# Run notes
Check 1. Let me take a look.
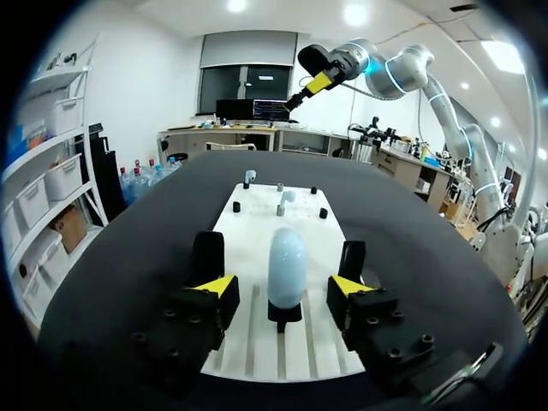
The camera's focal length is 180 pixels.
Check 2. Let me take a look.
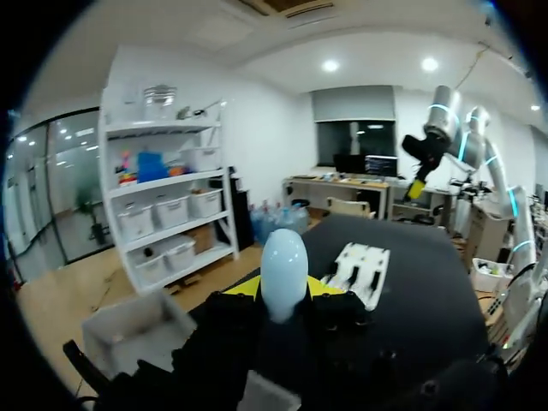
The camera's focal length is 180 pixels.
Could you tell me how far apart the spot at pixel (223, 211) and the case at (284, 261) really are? It comes to 1.755 m.
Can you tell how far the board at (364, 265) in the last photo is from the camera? Around 0.484 m.
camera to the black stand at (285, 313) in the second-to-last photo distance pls I'd estimate 0.096 m.
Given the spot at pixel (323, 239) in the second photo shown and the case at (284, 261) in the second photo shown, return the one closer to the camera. The case at (284, 261) in the second photo shown, it seems.
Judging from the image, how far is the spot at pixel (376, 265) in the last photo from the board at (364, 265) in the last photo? ~0.038 m
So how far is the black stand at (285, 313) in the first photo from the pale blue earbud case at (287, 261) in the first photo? Estimated: 0.034 m.
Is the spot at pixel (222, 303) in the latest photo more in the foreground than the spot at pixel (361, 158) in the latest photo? yes
